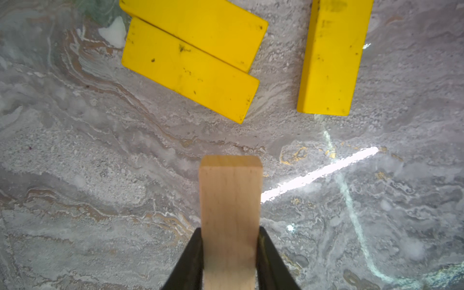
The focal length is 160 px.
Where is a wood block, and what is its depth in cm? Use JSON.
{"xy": [231, 175], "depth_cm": 7.4}
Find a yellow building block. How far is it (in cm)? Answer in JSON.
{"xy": [211, 24], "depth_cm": 10.1}
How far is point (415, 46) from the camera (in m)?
0.106
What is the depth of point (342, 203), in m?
0.134
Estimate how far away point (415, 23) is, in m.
0.103
